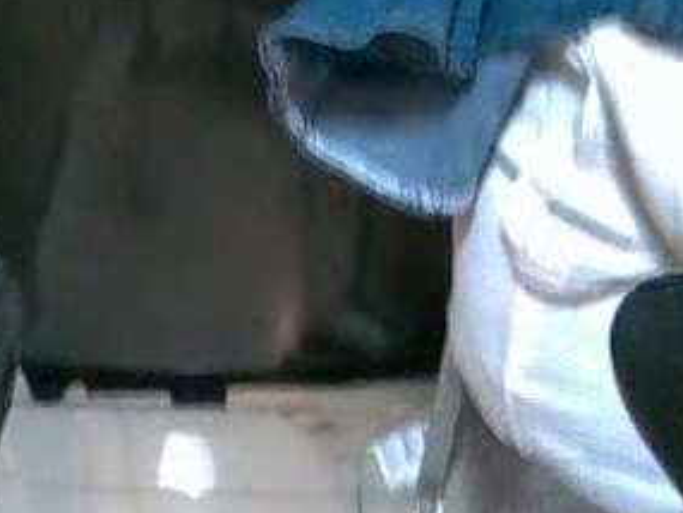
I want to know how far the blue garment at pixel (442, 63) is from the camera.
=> 45.2 centimeters
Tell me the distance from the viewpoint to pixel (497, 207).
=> 49.2 centimeters
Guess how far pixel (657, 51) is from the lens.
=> 40.4 centimeters
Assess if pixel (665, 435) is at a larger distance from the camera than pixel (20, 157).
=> no
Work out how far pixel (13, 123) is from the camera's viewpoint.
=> 88.7 centimeters
